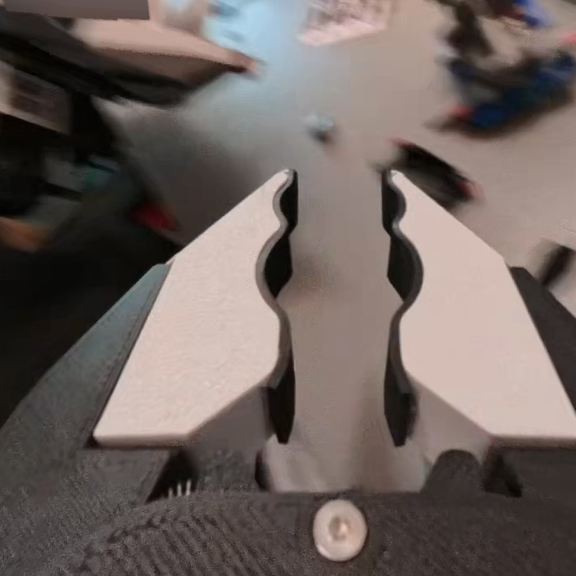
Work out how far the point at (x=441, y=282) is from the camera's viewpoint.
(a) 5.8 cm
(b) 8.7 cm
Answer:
(b) 8.7 cm
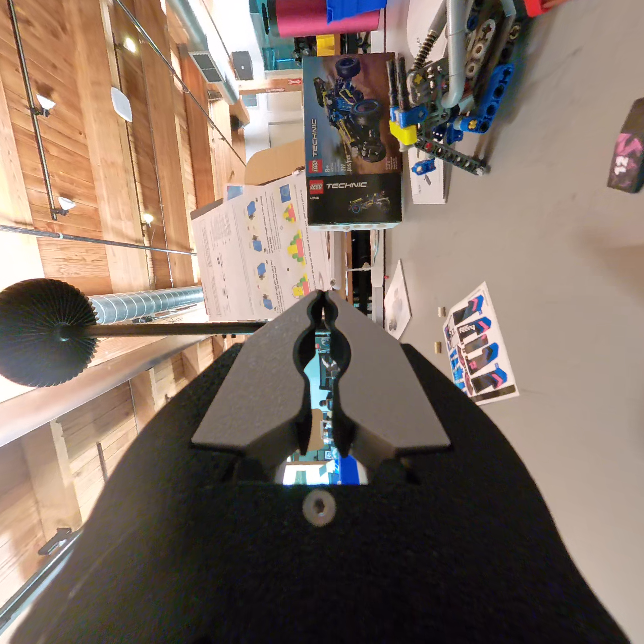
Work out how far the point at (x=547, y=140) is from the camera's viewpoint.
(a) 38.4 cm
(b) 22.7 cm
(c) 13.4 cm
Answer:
(c) 13.4 cm
